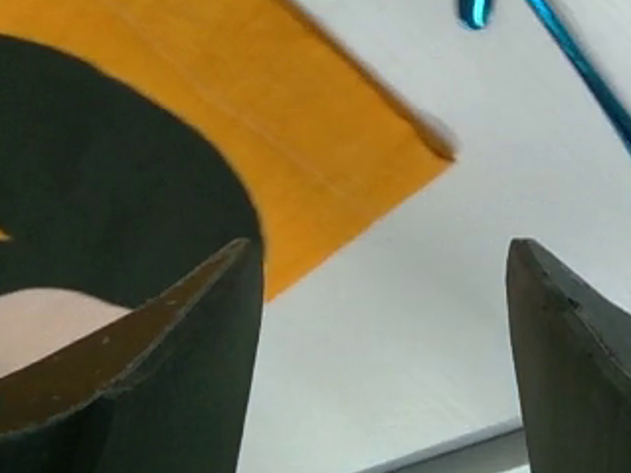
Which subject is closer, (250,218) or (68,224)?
(250,218)

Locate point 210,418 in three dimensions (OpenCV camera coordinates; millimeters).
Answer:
(-14, 25, 114)

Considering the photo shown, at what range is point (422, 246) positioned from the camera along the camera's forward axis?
30.6 cm

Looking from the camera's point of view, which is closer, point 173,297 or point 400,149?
point 173,297

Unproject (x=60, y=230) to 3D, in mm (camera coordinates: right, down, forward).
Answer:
(-114, -4, 364)

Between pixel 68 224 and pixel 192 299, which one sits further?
pixel 68 224

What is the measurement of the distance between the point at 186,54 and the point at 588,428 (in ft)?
0.712

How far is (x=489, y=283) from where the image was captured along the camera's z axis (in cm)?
30.9

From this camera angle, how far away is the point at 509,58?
23.9cm

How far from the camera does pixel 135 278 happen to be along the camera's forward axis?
371mm

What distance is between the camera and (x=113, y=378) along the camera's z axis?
3.45 inches

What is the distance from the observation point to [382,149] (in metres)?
0.276

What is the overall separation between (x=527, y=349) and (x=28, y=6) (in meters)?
0.230

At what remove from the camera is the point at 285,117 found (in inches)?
11.03

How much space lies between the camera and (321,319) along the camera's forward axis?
1.162 ft

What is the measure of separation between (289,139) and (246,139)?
0.017 m

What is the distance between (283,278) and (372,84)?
0.110 m

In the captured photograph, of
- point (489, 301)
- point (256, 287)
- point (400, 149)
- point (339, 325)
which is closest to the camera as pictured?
point (256, 287)

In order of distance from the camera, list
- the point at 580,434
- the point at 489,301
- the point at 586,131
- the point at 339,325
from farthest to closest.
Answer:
the point at 339,325
the point at 489,301
the point at 586,131
the point at 580,434

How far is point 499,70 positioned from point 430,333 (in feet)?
0.446

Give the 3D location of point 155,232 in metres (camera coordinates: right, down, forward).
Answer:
(-0.068, -0.002, 0.344)

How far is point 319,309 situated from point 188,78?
0.122 m

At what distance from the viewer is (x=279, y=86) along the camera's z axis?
0.891 feet
